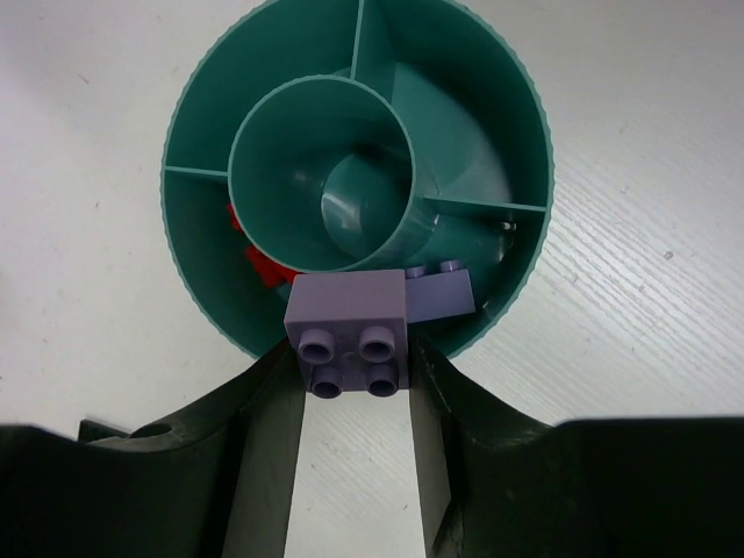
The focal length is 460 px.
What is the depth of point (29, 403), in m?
0.32
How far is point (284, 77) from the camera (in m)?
0.20
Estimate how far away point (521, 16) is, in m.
0.24
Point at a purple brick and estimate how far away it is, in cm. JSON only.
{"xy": [344, 319], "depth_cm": 12.2}
